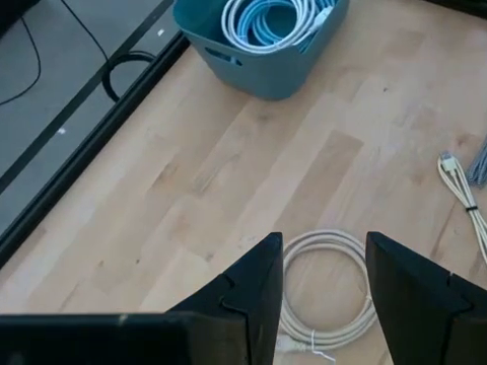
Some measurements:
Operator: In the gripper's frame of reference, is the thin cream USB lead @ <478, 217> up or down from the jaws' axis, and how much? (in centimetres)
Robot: Down: 12.0 cm
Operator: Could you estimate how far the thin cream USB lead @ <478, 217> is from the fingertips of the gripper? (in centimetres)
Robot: Around 37.2 cm
